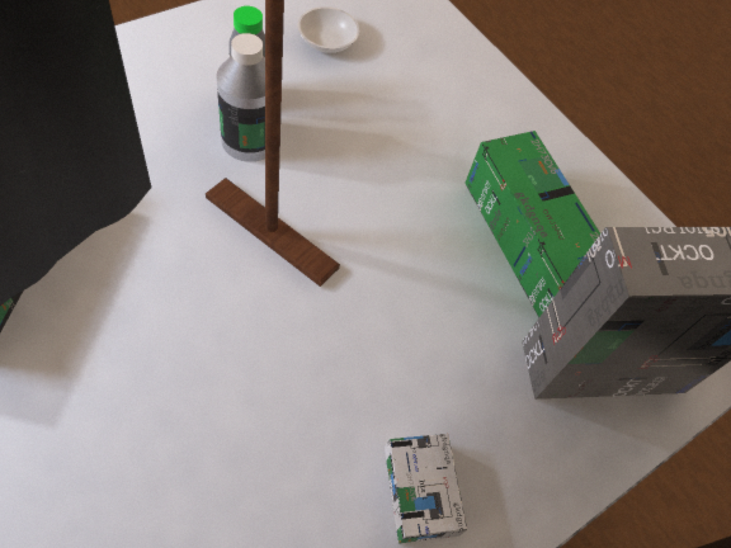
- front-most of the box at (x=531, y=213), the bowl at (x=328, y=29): the box
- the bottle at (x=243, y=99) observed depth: 68.4 centimeters
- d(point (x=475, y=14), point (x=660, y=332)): 184.5 centimeters
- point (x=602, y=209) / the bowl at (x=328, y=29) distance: 41.3 centimeters
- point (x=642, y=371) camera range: 61.6 centimeters
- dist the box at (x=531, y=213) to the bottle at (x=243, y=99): 30.8 centimeters
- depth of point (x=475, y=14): 217.1 centimeters
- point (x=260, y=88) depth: 68.3 centimeters
